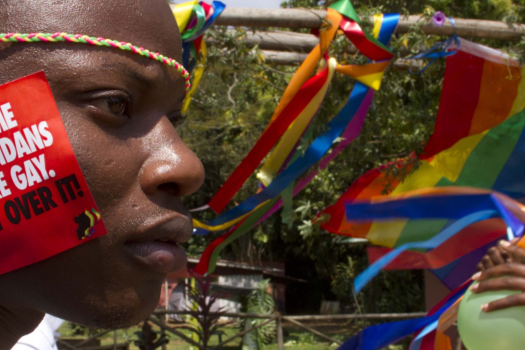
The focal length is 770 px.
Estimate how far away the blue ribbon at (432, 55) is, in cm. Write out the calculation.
Edge pixels: (411, 58), (457, 34)
Actual size ≈ 27.0 cm
Size in the image = √((457 - 411)² + (58 - 34)²) = 52 px
Depth = focal length × actual size / size in the image = 770 × 27.0 / 52 = 399.8 cm
